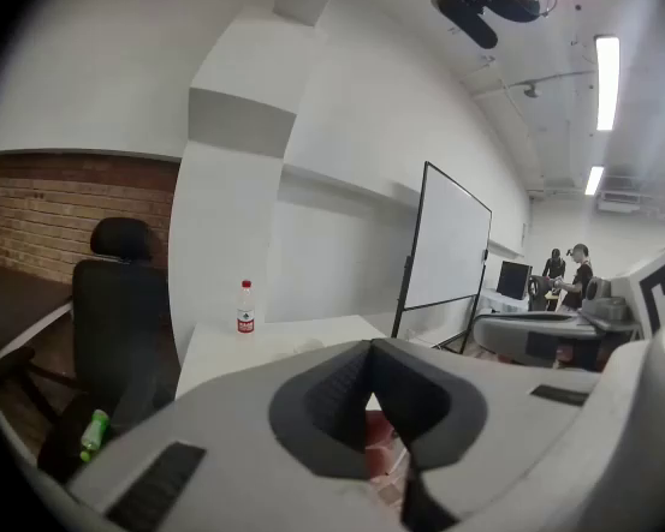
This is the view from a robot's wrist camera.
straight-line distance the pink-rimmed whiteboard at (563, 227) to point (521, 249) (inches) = Not in the image.
